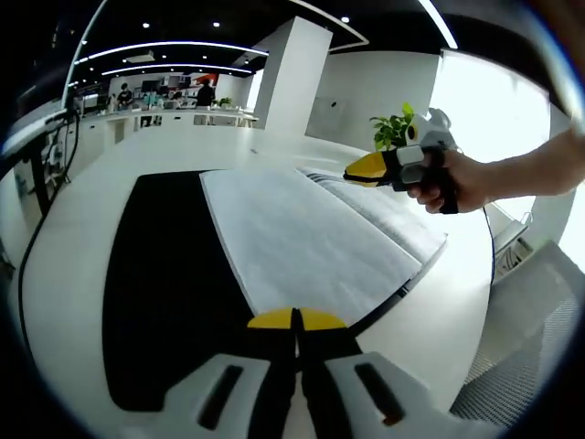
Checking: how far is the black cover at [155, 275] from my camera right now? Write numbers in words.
Five inches.
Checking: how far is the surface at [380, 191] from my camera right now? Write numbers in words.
Eighteen inches.
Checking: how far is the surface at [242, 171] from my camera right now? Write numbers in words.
Thirteen inches.
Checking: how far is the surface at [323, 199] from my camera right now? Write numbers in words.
Eleven inches.
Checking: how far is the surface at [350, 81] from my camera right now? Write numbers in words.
One hundred nine inches.
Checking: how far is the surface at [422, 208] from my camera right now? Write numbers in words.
Eighteen inches.
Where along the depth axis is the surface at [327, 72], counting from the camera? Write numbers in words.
One hundred twenty-four inches.
